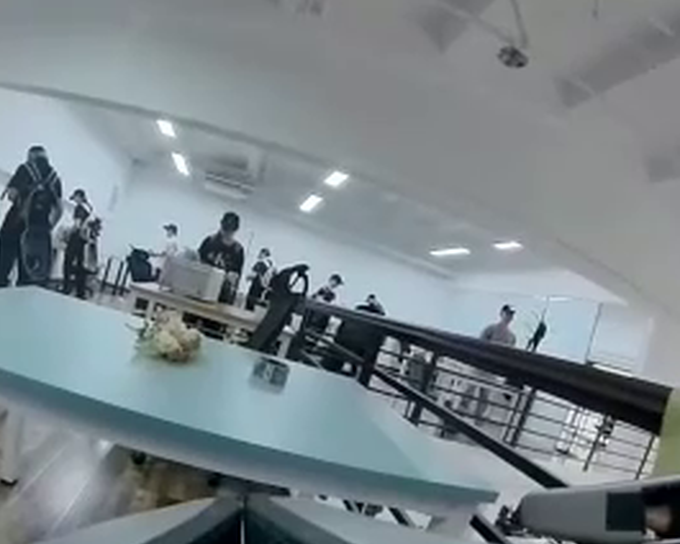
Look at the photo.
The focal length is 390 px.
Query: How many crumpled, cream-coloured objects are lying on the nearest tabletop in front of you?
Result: One
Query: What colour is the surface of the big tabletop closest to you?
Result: Pale blue-green
Query: which one is more distant the tape @ (273, 375) or the spot at pixel (147, 65)
Result: the spot at pixel (147, 65)
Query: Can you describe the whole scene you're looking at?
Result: I'm looking at a tilted view of a bright, white-walled room with ceiling lights, where several people in caps are standing, many wearing backpacks or dark clothing. In front of me is a pale blue-green tabletop with a crumpled cream-coloured item and a small greyish object on it. Behind it are a dark railing and another table with a light-coloured box on it.
